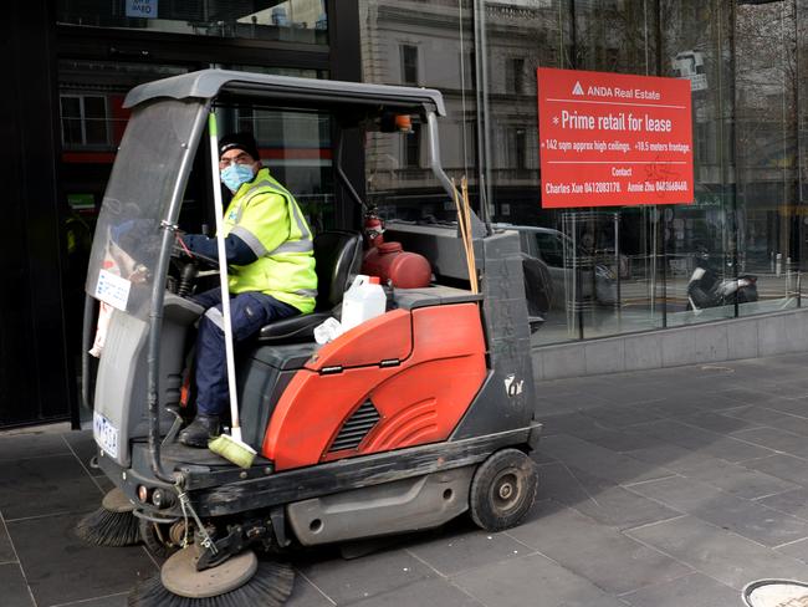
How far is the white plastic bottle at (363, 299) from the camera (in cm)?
456.6
